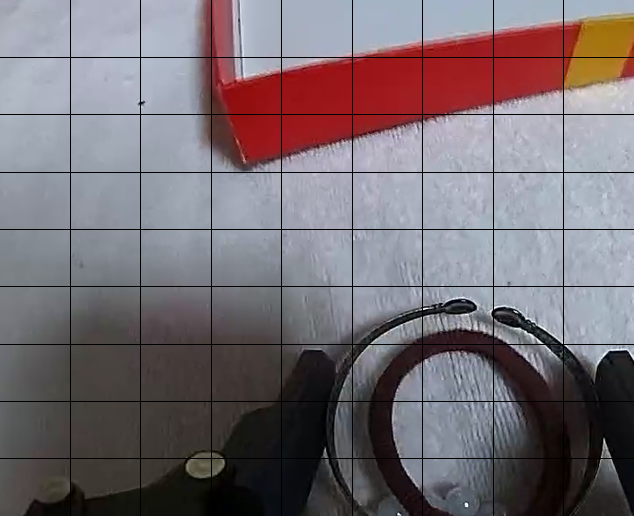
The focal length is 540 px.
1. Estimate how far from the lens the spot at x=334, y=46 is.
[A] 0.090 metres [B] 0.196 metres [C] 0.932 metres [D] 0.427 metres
B
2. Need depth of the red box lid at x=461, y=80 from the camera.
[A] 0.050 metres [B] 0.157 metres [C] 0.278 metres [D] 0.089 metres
B
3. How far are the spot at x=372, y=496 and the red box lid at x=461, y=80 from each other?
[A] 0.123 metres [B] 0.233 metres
A
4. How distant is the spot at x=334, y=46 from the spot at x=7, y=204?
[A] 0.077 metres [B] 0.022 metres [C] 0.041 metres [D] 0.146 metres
D
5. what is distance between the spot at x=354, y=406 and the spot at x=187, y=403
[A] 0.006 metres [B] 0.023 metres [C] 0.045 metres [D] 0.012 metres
C
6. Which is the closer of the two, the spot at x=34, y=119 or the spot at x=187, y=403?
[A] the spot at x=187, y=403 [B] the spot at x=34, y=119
A
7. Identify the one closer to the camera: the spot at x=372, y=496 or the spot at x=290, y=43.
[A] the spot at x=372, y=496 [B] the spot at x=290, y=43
A
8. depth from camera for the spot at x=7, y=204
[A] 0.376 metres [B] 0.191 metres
B
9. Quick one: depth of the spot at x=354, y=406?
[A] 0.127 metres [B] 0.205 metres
A
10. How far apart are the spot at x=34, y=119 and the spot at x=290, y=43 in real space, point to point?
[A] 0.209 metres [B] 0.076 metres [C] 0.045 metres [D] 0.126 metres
D
